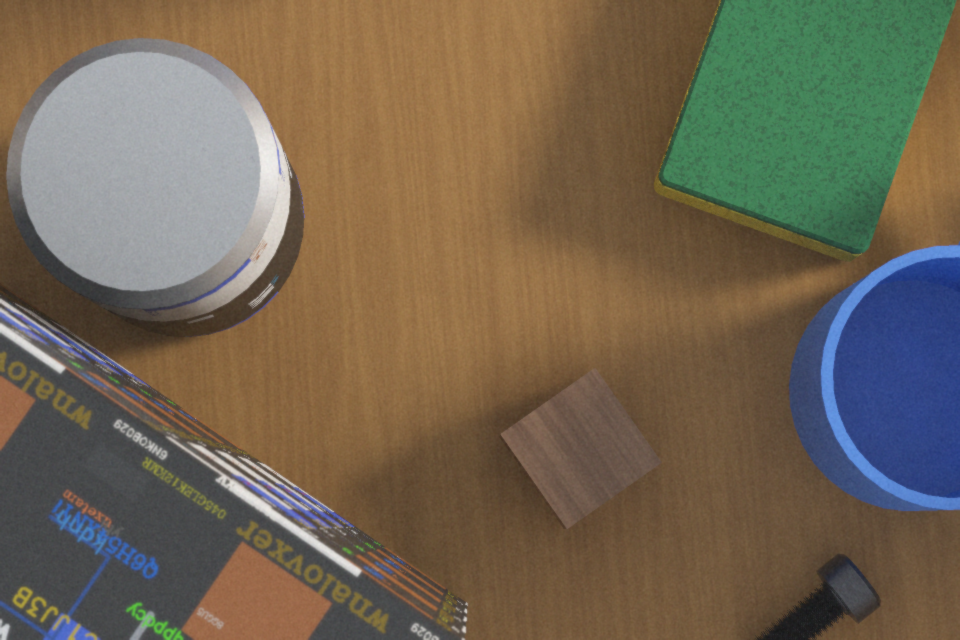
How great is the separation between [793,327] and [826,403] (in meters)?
0.084

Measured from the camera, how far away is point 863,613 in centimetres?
84.6

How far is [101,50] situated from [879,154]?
0.220 m

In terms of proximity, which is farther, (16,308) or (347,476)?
(347,476)

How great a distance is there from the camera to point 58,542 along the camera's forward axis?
0.583 m

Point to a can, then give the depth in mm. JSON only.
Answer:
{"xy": [156, 187], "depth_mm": 746}

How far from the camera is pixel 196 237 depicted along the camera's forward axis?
0.745 meters

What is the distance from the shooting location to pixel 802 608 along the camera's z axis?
84.9cm

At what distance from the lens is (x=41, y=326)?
0.734m

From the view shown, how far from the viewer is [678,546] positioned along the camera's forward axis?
0.862 m

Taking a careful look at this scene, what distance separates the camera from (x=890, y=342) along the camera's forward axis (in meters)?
0.862

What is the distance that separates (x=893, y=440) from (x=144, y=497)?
32.9 cm

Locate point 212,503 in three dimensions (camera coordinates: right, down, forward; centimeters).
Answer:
(-5.0, 3.5, 58.4)

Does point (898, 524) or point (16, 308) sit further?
point (898, 524)

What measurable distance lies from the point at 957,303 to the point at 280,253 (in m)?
0.193

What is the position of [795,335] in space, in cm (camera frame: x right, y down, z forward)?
(8.8, 0.4, 86.6)

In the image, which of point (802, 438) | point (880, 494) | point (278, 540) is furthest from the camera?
point (802, 438)

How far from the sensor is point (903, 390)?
861 mm
